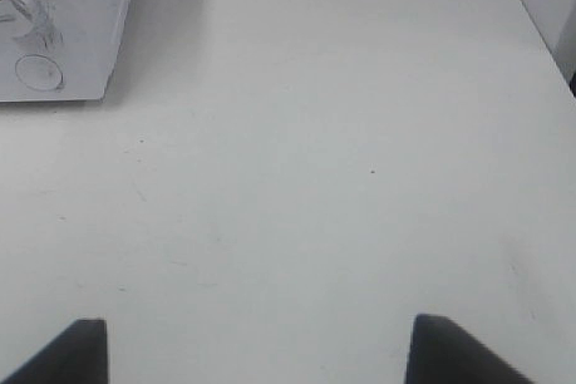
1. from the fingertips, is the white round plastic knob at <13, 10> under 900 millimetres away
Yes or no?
Yes
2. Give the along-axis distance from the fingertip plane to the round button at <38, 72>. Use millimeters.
407 millimetres
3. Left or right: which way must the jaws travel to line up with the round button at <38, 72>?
Left
